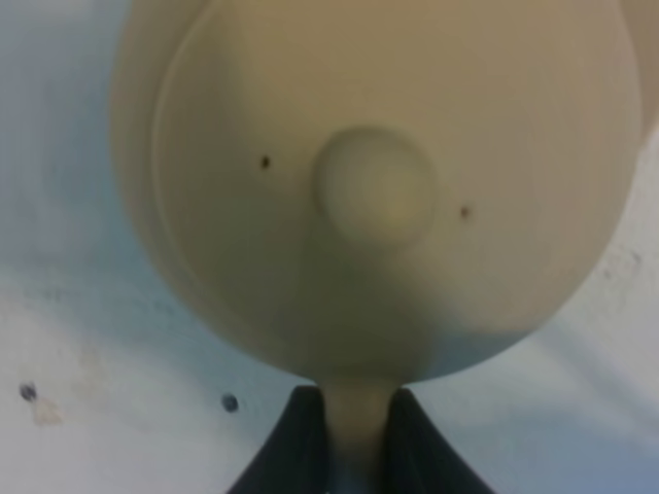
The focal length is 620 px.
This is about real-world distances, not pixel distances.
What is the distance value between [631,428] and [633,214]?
0.080 metres

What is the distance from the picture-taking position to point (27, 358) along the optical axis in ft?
0.736

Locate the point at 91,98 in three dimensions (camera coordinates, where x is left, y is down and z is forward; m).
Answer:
(0.067, -0.041, 0.177)

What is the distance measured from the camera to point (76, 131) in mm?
182

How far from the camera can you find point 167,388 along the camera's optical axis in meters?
0.225

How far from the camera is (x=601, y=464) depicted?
221 millimetres

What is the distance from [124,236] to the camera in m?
0.197

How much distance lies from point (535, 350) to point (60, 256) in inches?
6.10

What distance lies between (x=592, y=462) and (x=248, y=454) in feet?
0.404

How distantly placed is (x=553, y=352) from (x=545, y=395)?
1.8 centimetres

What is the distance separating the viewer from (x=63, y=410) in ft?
0.769

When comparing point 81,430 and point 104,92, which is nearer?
point 104,92

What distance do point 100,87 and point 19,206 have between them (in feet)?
0.163

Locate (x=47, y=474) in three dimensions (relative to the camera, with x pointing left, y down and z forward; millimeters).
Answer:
(112, 92, 252)

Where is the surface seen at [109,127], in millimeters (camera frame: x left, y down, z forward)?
(62, -33, 178)

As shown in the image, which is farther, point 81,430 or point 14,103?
point 81,430

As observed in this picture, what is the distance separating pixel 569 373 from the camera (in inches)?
8.05

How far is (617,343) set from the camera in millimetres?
197

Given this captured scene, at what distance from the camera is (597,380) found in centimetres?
20.5

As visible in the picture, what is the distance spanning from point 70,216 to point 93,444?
0.097 meters
